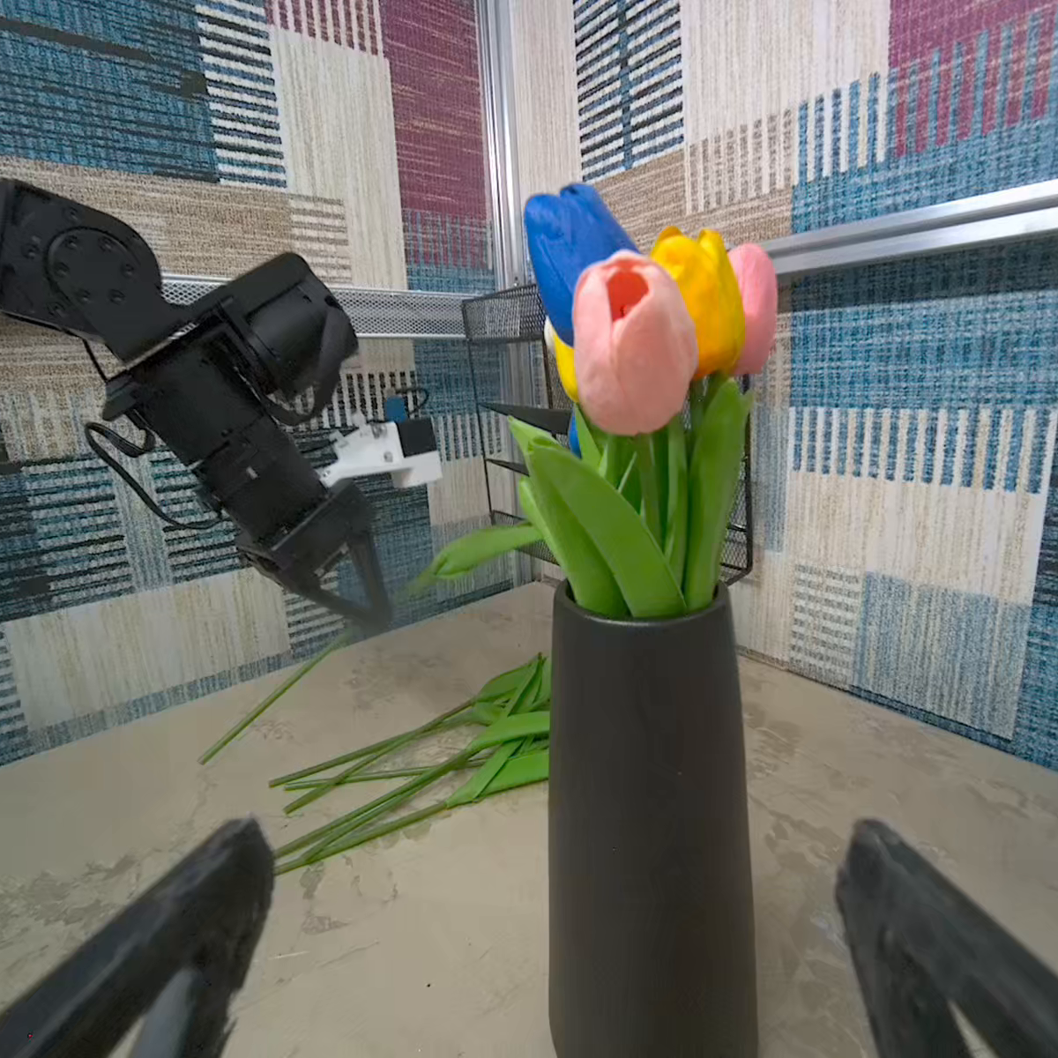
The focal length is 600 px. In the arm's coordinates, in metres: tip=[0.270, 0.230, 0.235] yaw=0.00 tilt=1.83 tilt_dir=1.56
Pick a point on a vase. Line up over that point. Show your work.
Vase: pixel (652, 825)
Spot straight below the gripper: below the image
Error right in the image ≈ 0.035 m
Error up in the image ≈ 0.110 m
Image right, in the arm's axes = (cos(yaw), sin(yaw)) = (cos(0.00), sin(0.00)) = (1.000, 0.000)
Image up, in the arm's axes = (-sin(yaw), cos(yaw)) = (0.000, 1.000)
Move = error right * image right + error up * image up = 0.035 * (1.000, 0.000) + 0.110 * (0.000, 1.000) = (0.035, 0.110) m
New position = tip + move = (0.270, 0.230) + (0.035, 0.110) = (0.305, 0.340) m
Length of the move = sqrt(0.035^2 + 0.110^2) = 0.115 m
Already lined up (within 0.02 m)? 0.115 >= 0.02, so no
